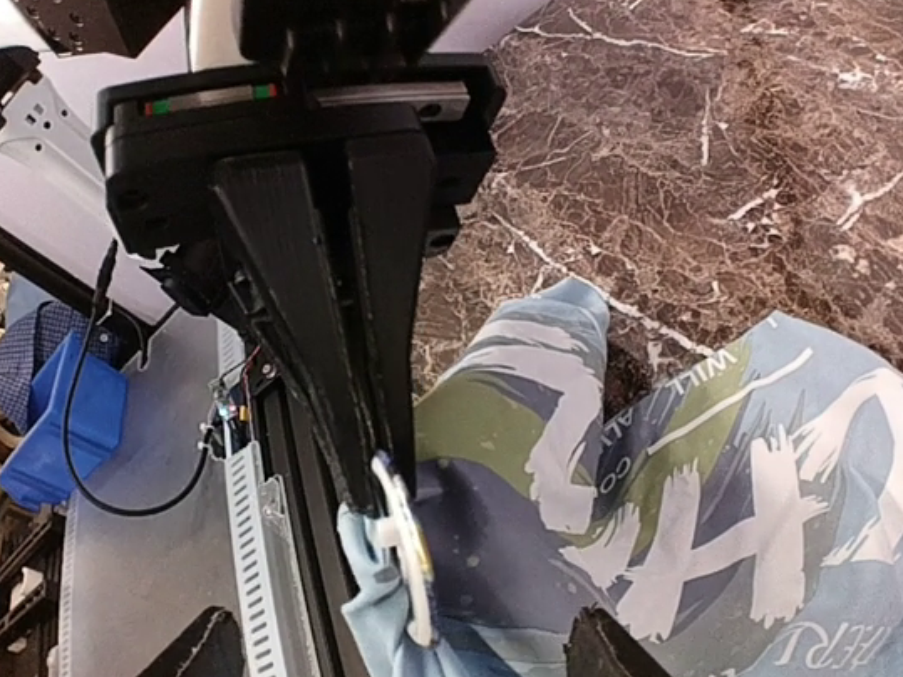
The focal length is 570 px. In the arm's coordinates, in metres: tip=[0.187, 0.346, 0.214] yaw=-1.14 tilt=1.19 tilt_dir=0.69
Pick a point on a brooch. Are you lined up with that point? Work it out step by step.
Brooch: pixel (407, 552)
Where the gripper would land if lowered vertically: (503, 657)
Error right in the picture: about 0.000 m
Error up in the picture: about 0.017 m
Picture right, in the arm's axes = (cos(yaw), sin(yaw)) = (cos(-1.14), sin(-1.14)) = (0.418, -0.909)
Picture up, in the arm's axes = (-sin(yaw), cos(yaw)) = (0.909, 0.418)
Move = error right * picture right + error up * picture up = 0.000 * (0.418, -0.909) + 0.017 * (0.909, 0.418) = (0.015, 0.007) m
Goal = tip + move = (0.187, 0.346) + (0.015, 0.007) = (0.202, 0.353) m
Distance to move = sqrt(0.015^2 + 0.007^2) = 0.017 m
Lined up (within 0.02 m)? 0.017 < 0.02, so yes
